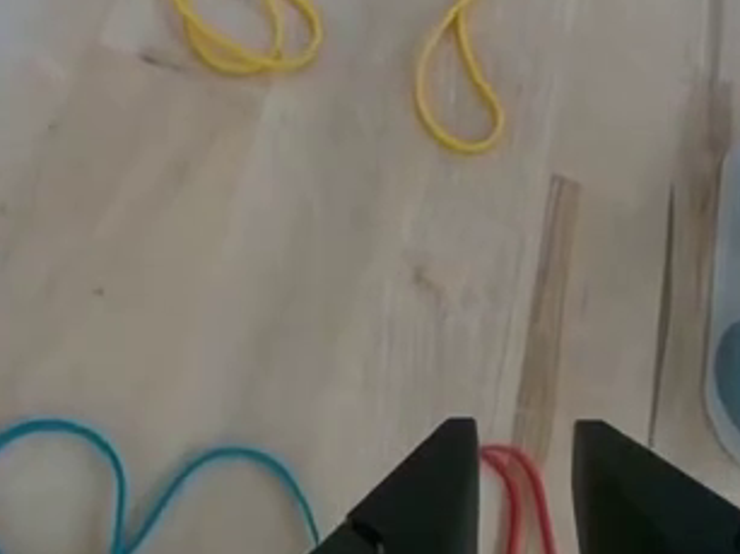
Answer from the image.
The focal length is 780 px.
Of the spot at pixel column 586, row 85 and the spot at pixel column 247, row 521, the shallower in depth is the spot at pixel column 247, row 521.
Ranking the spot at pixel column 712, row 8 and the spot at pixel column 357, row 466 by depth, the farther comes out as the spot at pixel column 712, row 8.
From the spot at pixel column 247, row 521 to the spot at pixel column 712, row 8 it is twenty-four centimetres.
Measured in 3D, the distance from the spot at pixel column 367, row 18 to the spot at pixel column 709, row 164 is twelve centimetres.
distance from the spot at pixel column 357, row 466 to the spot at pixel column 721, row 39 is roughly twenty-one centimetres
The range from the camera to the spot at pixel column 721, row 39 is twenty-eight centimetres.
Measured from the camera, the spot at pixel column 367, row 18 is twenty-four centimetres away.
